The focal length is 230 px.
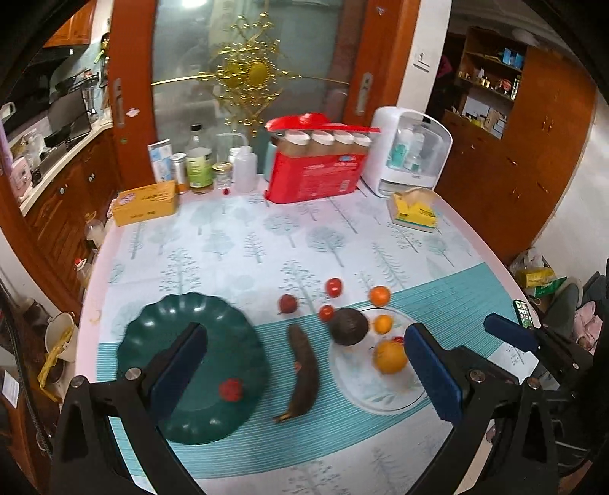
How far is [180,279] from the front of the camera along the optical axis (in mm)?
393

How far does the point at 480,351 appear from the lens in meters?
0.360

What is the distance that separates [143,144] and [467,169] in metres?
2.298

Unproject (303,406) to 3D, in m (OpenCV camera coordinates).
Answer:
(0.000, 0.195, 0.264)

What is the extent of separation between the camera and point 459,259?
0.551 m

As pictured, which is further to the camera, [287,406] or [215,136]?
[215,136]

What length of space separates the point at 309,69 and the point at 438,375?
0.753 meters

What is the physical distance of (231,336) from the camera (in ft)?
1.077

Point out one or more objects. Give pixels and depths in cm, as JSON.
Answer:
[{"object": "yellow box", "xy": [146, 202], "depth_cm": 46.6}, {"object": "yellow tissue pack", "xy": [412, 211], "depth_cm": 57.7}, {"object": "red carton", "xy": [315, 178], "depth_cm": 56.2}, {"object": "large orange fruit", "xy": [388, 357], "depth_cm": 30.3}, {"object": "dark green scalloped plate", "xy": [228, 331], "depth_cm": 33.2}, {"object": "red lychee", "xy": [231, 389], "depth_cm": 25.6}]

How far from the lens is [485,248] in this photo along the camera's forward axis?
2.021 ft

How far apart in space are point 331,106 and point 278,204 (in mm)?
385

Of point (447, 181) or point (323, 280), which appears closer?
point (323, 280)

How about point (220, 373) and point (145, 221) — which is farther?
point (145, 221)

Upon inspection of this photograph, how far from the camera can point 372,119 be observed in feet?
2.004

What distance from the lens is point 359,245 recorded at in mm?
526

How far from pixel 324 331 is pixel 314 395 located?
0.113 metres

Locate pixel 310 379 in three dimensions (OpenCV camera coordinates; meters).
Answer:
(0.010, 0.162, 0.286)

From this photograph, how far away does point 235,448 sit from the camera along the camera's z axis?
22.3 centimetres
